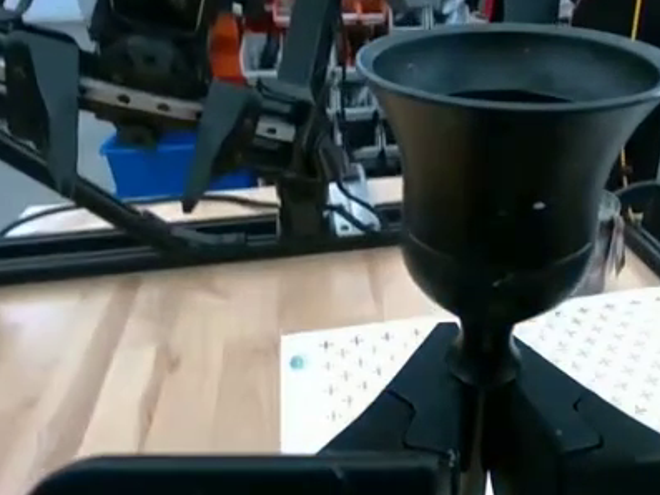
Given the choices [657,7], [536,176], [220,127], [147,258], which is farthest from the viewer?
[657,7]

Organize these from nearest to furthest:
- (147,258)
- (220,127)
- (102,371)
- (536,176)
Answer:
(536,176), (220,127), (102,371), (147,258)

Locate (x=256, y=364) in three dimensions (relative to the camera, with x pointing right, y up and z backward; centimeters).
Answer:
(-6.0, -9.9, -46.9)

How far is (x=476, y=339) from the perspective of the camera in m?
0.082

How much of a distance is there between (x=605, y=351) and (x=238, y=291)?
1.251 ft

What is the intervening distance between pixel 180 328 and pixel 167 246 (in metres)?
0.116

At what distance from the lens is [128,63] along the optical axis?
0.305m

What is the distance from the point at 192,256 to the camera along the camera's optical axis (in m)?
0.604

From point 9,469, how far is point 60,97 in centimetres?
27.6

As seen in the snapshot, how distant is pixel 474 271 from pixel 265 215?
23.26 inches

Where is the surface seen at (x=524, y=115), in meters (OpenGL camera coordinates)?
(0.022, 0.015, -0.060)

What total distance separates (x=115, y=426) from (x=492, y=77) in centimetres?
42.0

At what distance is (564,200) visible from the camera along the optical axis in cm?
6.7

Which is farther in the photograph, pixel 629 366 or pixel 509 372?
pixel 629 366

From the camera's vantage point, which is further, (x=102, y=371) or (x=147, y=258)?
(x=147, y=258)

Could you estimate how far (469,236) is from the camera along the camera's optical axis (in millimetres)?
71

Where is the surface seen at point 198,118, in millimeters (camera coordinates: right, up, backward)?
(-73, 74, -322)

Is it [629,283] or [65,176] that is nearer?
[65,176]

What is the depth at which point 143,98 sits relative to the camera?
0.313m

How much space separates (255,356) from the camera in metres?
0.477

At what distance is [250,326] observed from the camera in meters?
0.513

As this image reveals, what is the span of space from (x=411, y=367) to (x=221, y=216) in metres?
0.596

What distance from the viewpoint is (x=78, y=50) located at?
0.938ft
